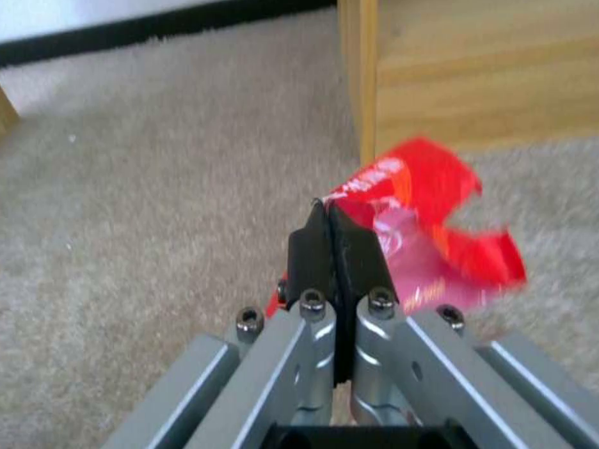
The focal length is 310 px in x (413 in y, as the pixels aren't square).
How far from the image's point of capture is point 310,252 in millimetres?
112

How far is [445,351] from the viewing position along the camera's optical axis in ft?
0.223

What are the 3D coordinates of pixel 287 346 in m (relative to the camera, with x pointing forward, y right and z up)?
(0.072, -0.003, -0.021)

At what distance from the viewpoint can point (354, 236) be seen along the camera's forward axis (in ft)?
0.383

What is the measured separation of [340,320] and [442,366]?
1.47 inches

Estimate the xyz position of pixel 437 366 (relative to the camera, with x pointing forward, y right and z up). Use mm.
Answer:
(68, 30, -23)

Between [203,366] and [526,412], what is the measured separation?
65 mm

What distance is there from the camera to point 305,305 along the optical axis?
0.087 metres

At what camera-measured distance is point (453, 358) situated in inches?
2.61

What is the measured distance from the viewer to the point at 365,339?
0.288 feet

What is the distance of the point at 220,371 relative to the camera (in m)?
0.072

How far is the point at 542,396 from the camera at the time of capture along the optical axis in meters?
0.064

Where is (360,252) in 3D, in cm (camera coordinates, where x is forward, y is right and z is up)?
(11.0, 2.2, -0.7)

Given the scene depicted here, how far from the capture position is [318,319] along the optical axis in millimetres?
87
